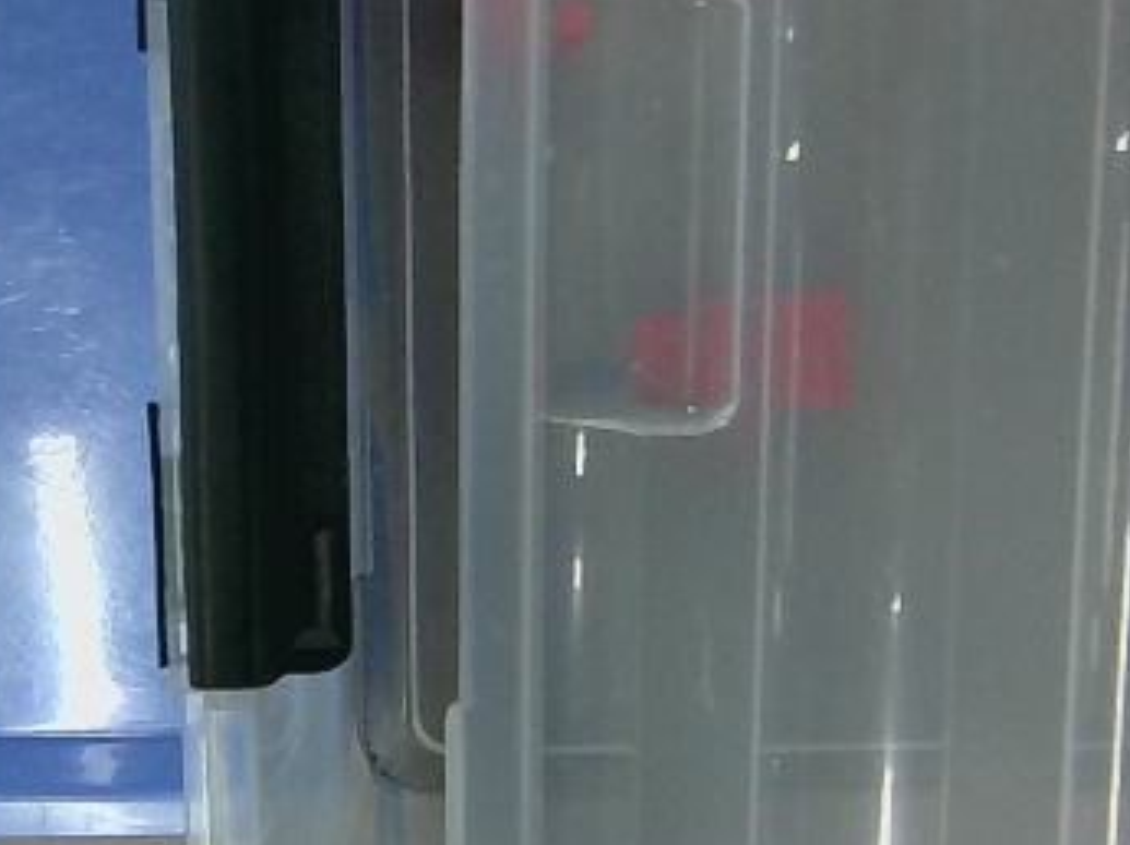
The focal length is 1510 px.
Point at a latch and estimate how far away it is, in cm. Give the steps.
Pixel: (257, 201)
Endpoints: (174, 208), (341, 205)
Size in pixels = sqrt((341 - 174)^2 + (208 - 205)^2) = 167 px
Physical size: about 3.2 cm
Distance = focal length * physical size / size in pixels = 1510 * 3.2 / 167 = 28.9 cm
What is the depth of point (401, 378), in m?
0.460
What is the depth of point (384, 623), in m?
0.468
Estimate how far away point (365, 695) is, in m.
0.472
